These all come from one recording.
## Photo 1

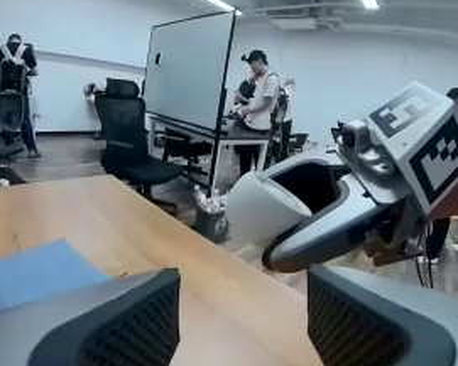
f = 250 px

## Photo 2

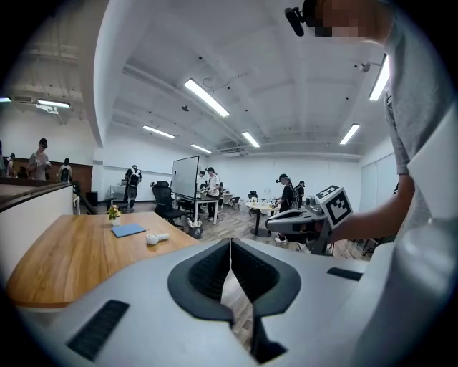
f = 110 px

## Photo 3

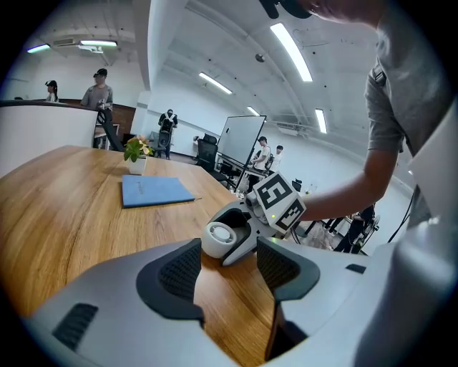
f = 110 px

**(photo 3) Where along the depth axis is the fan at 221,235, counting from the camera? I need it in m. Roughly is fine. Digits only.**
0.2

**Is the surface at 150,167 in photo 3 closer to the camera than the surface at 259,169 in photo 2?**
Yes.

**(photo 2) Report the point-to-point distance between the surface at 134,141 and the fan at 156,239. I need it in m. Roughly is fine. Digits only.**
5.1

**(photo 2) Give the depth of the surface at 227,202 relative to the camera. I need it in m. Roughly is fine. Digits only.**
5.4

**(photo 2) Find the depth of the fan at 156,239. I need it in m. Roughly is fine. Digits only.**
0.5

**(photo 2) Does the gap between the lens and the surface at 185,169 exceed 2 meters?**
Yes.

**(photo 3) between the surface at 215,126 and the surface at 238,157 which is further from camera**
surface at 215,126

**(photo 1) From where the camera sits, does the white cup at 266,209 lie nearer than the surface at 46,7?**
Yes.

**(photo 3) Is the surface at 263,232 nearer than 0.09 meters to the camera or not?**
No.

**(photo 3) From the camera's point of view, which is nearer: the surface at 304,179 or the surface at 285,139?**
surface at 304,179

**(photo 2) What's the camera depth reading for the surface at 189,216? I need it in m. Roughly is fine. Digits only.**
2.3

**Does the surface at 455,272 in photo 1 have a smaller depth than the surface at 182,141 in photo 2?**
Yes.

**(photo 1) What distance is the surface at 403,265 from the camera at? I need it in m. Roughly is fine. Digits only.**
1.9

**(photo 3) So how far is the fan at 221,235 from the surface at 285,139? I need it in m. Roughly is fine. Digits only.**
5.6

